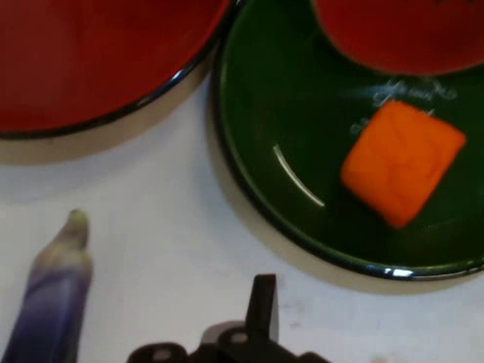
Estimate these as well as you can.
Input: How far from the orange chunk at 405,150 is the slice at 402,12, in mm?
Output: It's about 86 mm.
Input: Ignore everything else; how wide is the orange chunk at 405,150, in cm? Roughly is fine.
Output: About 5 cm across.
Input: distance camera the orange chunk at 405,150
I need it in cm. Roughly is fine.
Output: About 31 cm.
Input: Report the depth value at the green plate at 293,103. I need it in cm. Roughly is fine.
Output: I'd estimate 38 cm.
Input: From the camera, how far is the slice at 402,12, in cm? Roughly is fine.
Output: The depth is 34 cm.
